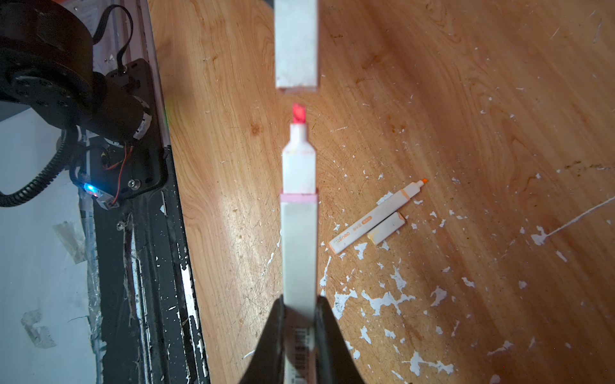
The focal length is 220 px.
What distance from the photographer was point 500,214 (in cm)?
21.2

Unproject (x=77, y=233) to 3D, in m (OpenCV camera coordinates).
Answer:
(-0.293, 0.058, 0.283)

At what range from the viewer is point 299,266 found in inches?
3.19

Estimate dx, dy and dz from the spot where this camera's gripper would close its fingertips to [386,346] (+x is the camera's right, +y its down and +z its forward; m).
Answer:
(0.082, 0.090, 0.107)

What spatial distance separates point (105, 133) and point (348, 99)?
0.300m

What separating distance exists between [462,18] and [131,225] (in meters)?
0.481

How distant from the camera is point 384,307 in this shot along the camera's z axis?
20.9 centimetres

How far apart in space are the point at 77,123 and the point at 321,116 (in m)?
0.266

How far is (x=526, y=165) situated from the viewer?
218mm

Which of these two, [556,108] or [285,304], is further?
[556,108]

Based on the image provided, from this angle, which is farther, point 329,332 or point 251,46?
point 251,46

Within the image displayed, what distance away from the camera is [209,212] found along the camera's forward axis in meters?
0.261

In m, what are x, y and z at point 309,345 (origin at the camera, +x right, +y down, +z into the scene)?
(0.004, 0.061, 0.088)

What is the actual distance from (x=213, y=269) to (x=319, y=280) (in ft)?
0.394

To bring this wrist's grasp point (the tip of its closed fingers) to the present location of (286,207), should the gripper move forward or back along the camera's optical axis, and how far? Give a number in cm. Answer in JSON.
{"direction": "back", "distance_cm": 1.9}

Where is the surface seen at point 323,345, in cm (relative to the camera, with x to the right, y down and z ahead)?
(0.7, 4.7, 6.7)

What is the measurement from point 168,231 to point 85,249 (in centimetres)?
11.6

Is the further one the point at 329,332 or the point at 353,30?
the point at 353,30

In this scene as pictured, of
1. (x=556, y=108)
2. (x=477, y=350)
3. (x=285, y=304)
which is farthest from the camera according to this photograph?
(x=556, y=108)

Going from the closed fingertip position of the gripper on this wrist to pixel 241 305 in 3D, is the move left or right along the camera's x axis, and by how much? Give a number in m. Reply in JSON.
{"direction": "left", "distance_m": 0.062}

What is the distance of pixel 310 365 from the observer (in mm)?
89

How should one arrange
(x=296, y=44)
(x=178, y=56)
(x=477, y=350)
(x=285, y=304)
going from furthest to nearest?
(x=178, y=56) → (x=477, y=350) → (x=285, y=304) → (x=296, y=44)

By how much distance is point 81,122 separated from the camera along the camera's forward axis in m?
0.229

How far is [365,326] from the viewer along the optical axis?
0.208 m

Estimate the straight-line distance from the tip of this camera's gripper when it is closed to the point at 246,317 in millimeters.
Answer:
164

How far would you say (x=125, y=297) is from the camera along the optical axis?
252mm

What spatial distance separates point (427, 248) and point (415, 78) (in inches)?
7.31
